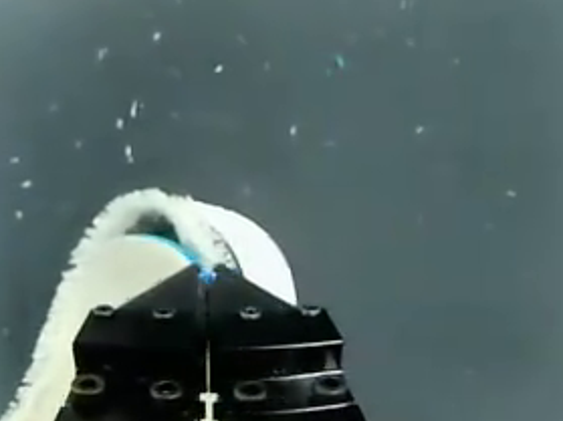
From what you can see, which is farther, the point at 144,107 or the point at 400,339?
the point at 144,107

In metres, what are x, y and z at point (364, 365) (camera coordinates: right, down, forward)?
(0.035, 0.064, 0.166)

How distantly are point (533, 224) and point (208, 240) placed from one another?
13.1 centimetres

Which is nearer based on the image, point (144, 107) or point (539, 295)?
point (539, 295)

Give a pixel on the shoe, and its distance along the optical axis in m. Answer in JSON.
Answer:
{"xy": [136, 238], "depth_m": 0.132}

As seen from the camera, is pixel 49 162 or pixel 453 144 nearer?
pixel 453 144

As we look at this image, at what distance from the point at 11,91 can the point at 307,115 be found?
0.167m

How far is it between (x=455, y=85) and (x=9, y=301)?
0.789 feet

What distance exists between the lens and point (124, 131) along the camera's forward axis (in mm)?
186

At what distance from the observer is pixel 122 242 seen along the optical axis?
13.3 centimetres

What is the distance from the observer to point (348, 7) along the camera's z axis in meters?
0.173

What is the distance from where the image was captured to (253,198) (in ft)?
0.575

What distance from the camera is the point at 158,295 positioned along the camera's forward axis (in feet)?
0.324

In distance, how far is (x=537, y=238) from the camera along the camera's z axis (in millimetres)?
157

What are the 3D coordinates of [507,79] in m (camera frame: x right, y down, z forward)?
(0.100, -0.050, 0.161)

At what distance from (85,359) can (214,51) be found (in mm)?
147

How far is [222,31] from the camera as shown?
0.594 feet

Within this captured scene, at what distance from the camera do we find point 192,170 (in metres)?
0.180
